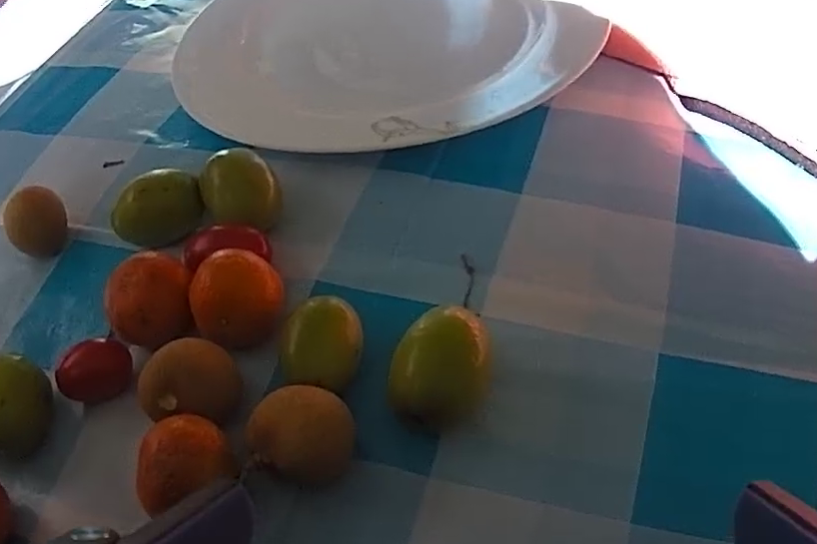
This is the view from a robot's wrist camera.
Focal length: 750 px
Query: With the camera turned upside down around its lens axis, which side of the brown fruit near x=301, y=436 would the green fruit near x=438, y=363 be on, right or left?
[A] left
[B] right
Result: A
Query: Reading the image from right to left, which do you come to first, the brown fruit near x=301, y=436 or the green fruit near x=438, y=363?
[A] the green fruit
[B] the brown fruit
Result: A
